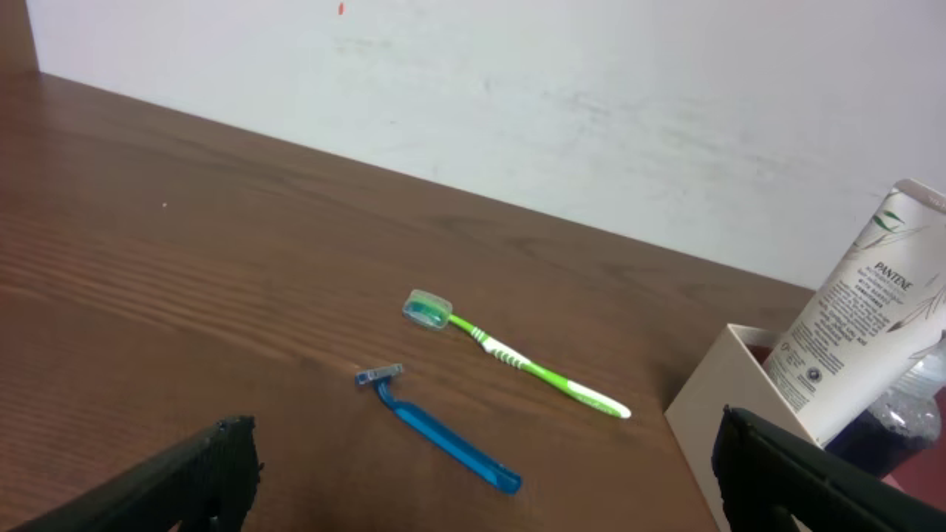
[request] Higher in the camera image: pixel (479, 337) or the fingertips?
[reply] pixel (479, 337)
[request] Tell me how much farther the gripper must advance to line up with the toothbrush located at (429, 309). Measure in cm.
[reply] 25.2 cm
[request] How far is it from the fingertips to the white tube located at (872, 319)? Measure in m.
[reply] 0.243 m
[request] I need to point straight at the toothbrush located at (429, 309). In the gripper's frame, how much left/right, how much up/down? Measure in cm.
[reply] 3.6 cm to the left, 12.3 cm down
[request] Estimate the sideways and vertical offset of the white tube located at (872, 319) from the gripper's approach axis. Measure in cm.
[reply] 19.8 cm to the right, 5.5 cm down
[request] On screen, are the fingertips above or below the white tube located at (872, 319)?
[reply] below
